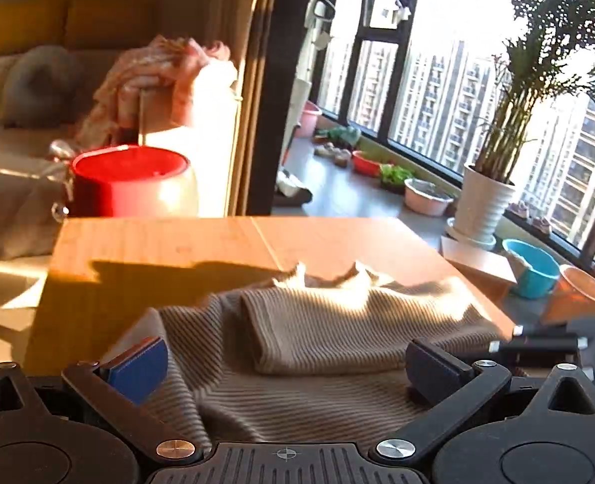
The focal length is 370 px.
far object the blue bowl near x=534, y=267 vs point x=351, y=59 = point x=351, y=59
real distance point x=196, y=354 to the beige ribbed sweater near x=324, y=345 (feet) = 0.3
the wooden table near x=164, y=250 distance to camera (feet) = 1.4
